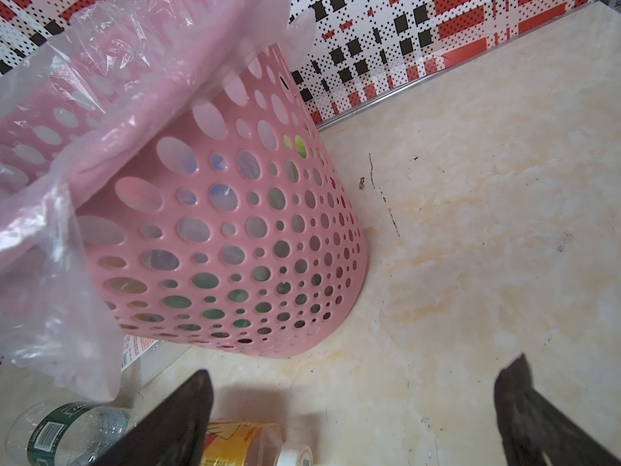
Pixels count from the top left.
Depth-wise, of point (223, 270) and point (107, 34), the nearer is point (223, 270).
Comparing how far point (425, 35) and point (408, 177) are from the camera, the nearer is point (408, 177).
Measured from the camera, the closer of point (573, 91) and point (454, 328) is point (454, 328).
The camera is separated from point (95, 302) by 123 millimeters.
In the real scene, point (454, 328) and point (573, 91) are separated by 311 millimeters, point to point.
